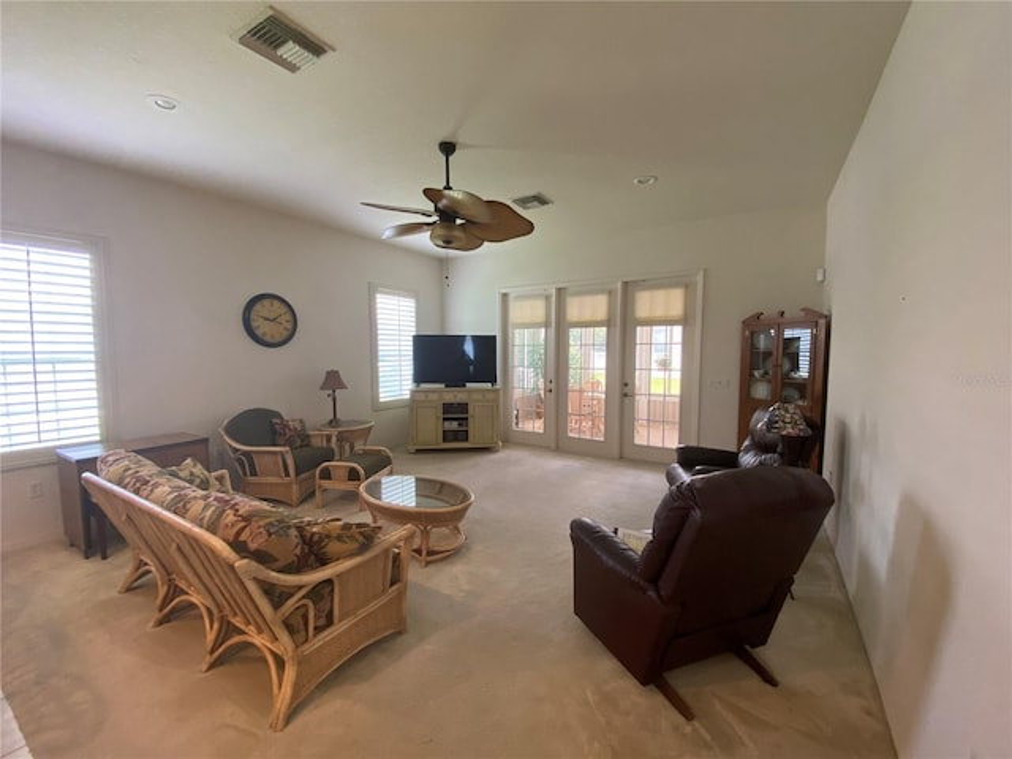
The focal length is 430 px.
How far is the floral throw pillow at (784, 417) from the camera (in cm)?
278.7
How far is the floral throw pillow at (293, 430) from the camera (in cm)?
427.3
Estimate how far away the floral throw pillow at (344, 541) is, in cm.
185.7
